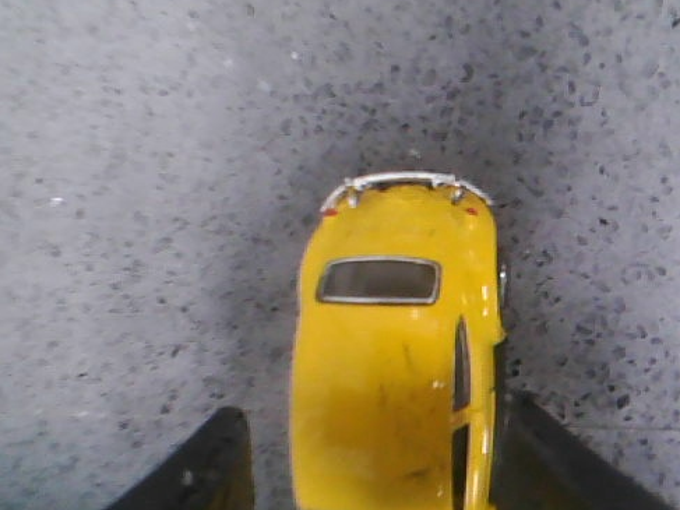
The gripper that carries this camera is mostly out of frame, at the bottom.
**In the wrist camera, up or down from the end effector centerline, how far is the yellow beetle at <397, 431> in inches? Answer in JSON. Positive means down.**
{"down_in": -0.3}

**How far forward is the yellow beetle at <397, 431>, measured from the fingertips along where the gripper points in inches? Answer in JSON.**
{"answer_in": 0.3}

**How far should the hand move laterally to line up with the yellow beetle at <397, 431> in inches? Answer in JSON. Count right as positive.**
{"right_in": 0.2}

